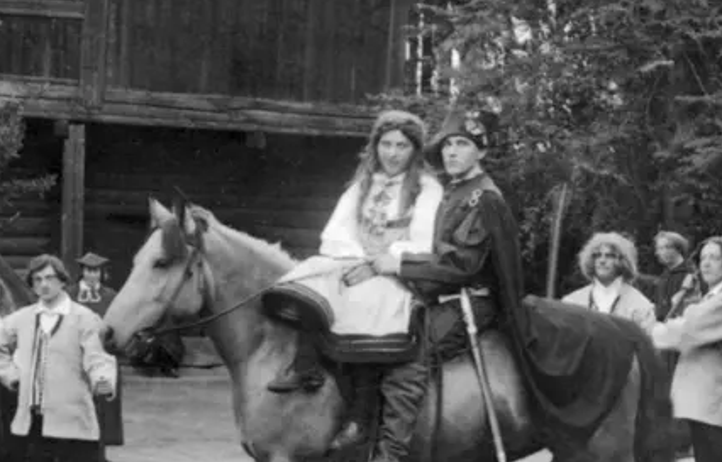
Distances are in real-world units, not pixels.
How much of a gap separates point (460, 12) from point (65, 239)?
2.92 metres

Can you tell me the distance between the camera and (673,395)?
24.6 ft

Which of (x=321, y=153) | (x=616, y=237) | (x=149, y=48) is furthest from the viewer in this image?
(x=149, y=48)

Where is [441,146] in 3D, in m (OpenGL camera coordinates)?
(0.28, 0.30, -6.56)

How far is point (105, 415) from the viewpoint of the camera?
7783mm

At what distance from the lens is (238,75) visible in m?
14.5

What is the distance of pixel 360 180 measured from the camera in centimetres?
659

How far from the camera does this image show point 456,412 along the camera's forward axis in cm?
657

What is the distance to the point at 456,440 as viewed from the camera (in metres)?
6.59

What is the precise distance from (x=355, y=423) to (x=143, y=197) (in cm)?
774

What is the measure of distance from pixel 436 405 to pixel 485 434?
24 cm

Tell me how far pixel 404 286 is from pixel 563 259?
1.80 meters

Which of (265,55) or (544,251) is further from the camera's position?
(265,55)

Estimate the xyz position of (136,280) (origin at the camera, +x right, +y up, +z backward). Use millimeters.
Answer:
(-767, -168, -6363)

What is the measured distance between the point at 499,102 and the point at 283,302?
285cm

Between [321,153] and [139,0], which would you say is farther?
[139,0]

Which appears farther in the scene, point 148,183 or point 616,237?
point 148,183

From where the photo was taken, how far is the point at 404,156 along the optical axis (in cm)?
651

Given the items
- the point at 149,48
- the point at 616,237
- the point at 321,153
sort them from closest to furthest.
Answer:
the point at 616,237, the point at 321,153, the point at 149,48

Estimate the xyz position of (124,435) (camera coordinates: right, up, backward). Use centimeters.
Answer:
(-101, -87, -792)

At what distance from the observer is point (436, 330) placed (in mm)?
6500

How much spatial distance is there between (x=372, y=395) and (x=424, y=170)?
2.67ft

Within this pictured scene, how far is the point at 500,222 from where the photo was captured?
6449 mm
